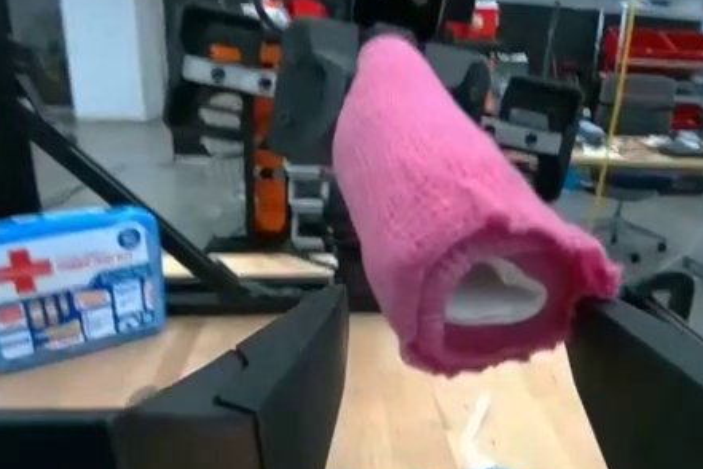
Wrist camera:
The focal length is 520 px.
Operator: How far to the side of the end effector does the roll at pixel x=451, y=230 lie?
Robot: 0.3 cm left
Operator: Range to the roll at pixel x=451, y=230?
(1) 12.5 cm
(2) 8.9 cm
Robot: (2) 8.9 cm
Operator: Please tell me how far I should go up or down in the tool frame to center on the roll at pixel x=451, y=230.
(1) 2.3 cm up
(2) 2.3 cm down
Robot: (1) 2.3 cm up
